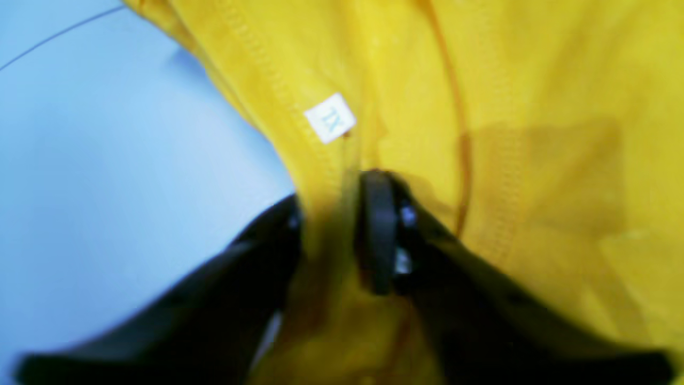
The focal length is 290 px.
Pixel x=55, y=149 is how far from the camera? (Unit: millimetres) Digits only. 171
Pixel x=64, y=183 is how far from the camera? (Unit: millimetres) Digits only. 173
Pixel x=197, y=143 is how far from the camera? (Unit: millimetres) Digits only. 145
